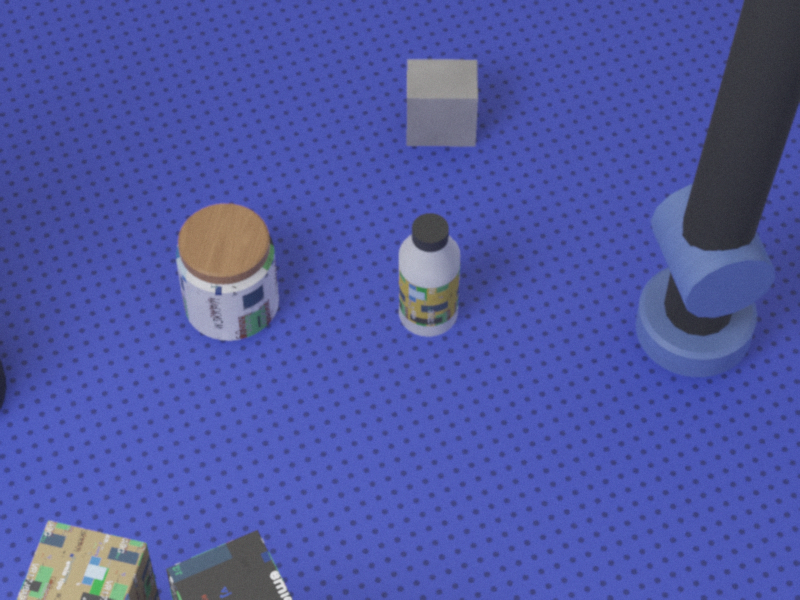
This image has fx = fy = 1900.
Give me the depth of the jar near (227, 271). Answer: ~1.53 m
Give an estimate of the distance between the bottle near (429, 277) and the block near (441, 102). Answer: ~0.21 m
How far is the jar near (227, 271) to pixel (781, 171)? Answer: ~0.52 m
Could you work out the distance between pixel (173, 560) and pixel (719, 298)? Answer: ~0.48 m
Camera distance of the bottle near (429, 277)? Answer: ~1.54 m
